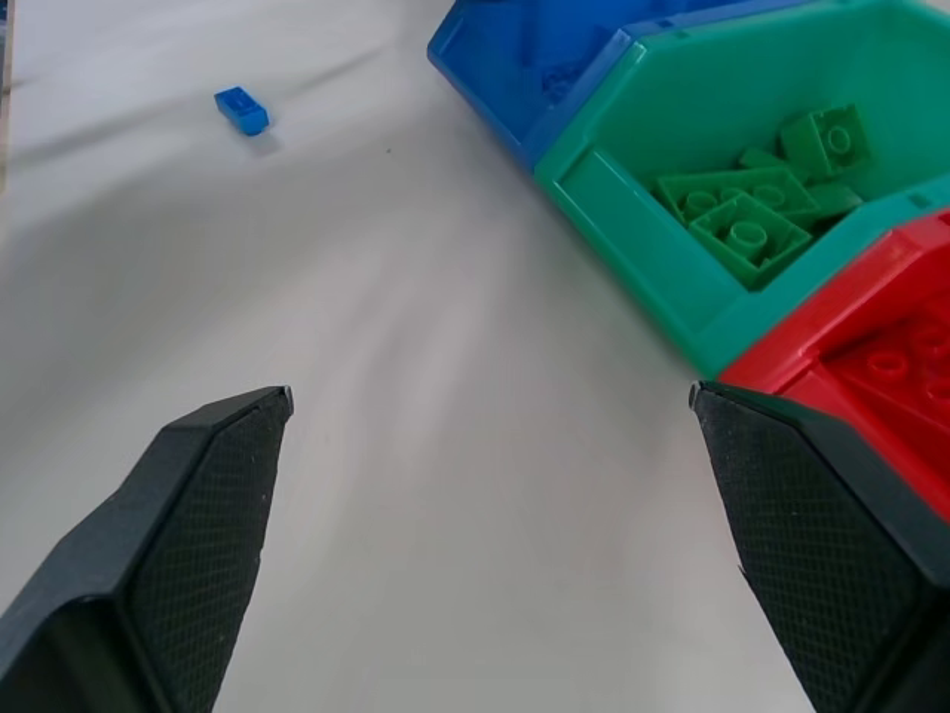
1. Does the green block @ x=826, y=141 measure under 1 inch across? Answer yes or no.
no
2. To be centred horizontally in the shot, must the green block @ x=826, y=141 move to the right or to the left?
left
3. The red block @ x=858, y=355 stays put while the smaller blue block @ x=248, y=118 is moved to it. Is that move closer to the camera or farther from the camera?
closer
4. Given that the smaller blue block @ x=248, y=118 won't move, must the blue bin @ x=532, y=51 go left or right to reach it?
left
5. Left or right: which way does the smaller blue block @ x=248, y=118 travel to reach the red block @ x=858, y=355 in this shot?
right
